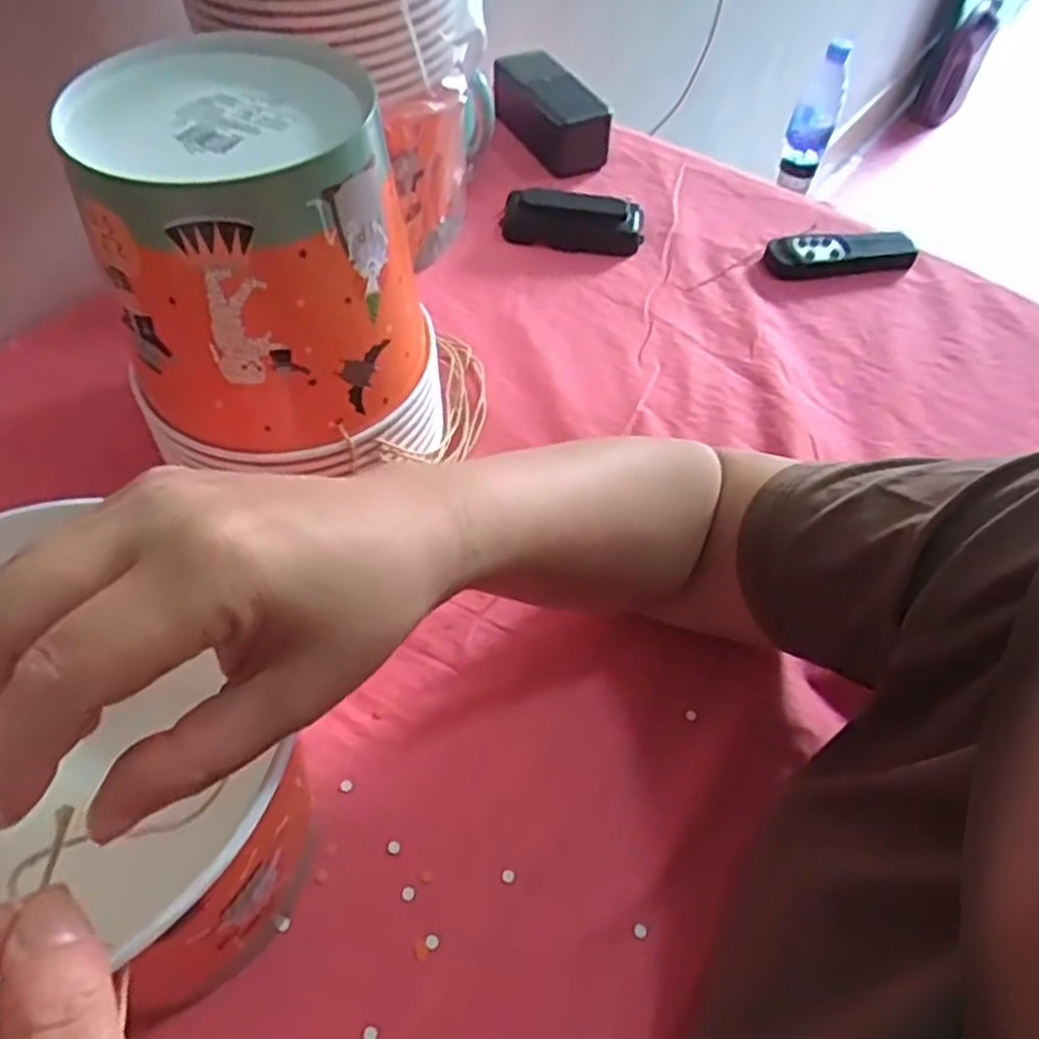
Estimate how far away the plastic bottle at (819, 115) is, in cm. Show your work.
Opposite edges: (849, 40), (784, 187)
True span parallel to the image plane ≈ 24.2 cm
Span in the image = √((849 − 784)² + (187 − 40)²) = 161 px
Focal length ≈ 790 px
Distance = focal length × true span / span in the image = 790 × 24.2 / 161 = 118.7 cm
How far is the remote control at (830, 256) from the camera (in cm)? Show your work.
Opposite edges: (761, 261), (916, 247)
True span parallel to the image plane ≈ 11.8 cm
Span in the image = √((916 − 761)² + (261 − 247)²) = 156 px
Distance = focal length × true span / span in the image = 790 × 11.8 / 156 = 59.8 cm
